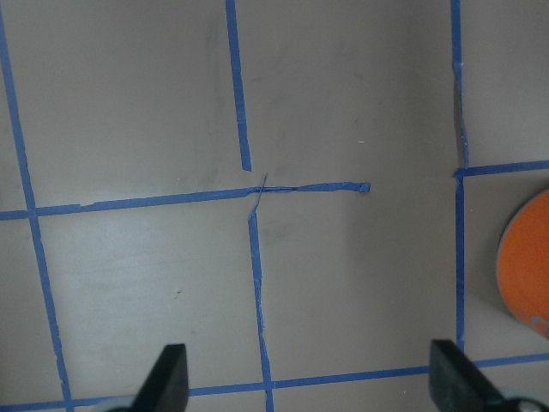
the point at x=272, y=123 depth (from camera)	43.9 cm
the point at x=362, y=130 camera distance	44.2 cm
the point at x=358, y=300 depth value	47.1 cm
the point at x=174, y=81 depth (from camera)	43.0 cm
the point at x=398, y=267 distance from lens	46.6 cm
